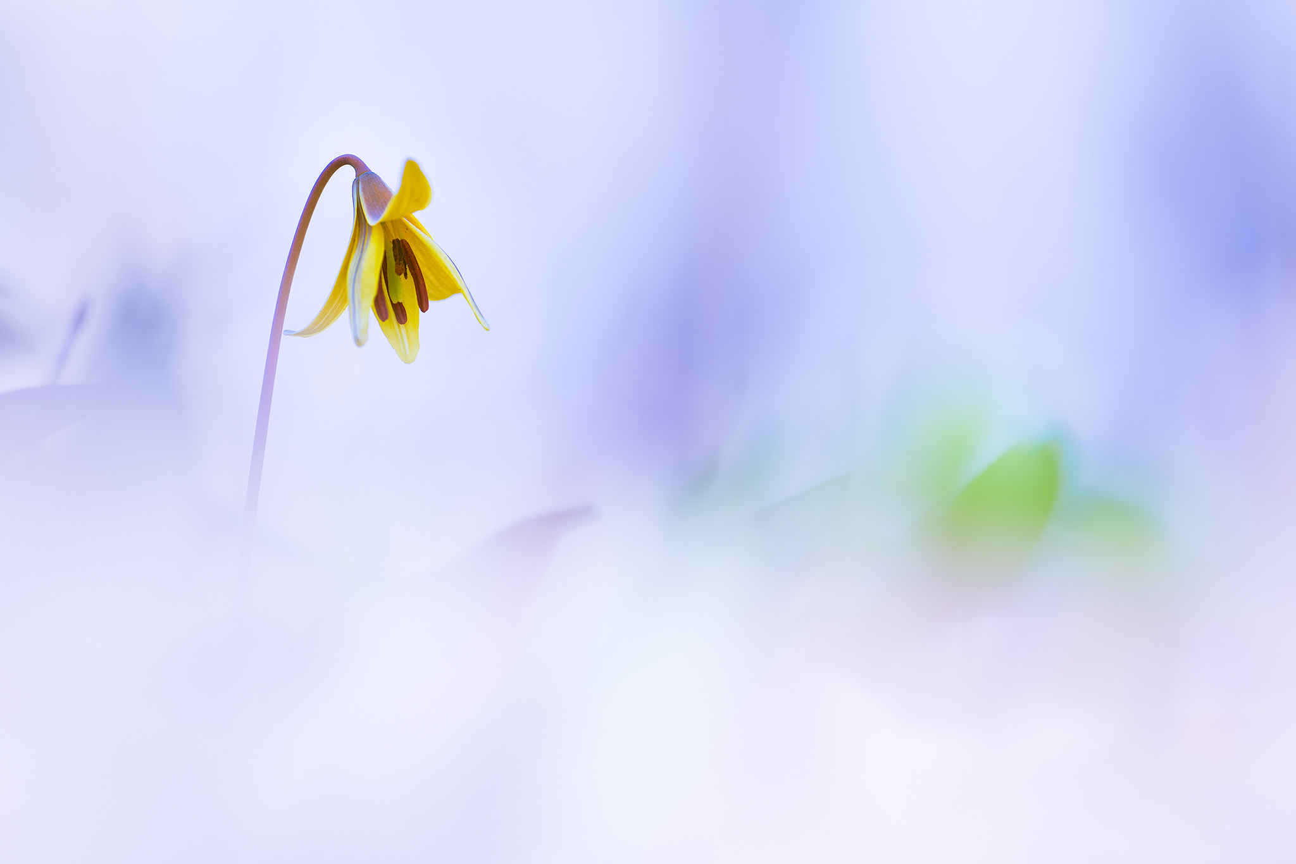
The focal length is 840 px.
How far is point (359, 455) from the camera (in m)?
0.184
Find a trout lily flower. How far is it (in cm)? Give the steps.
Position in the image: (390, 265)
Endpoints: (388, 341), (409, 159)
Size in pixels = sqrt((409 - 388)**2 + (341 - 159)**2) = 183 px
Actual size ~ 3.6 cm
Depth = focal length * actual size / size in pixels = 840 * 3.6 / 183 = 16.5 cm
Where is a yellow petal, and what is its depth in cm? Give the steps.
Position in the image: (363, 277)
Endpoints: (358, 343), (359, 205)
Size in pixels = sqrt((359 - 358)**2 + (343 - 205)**2) = 138 px
Actual size ~ 2.6 cm
Depth = focal length * actual size / size in pixels = 840 * 2.6 / 138 = 15.8 cm
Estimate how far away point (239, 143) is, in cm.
18.7
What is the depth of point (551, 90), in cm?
21.0
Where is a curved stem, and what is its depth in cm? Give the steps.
Position in the image: (275, 347)
Endpoints: (240, 565), (337, 157)
Size in pixels = sqrt((337 - 240)**2 + (565 - 157)**2) = 419 px
Actual size ~ 8.3 cm
Depth = focal length * actual size / size in pixels = 840 * 8.3 / 419 = 16.6 cm
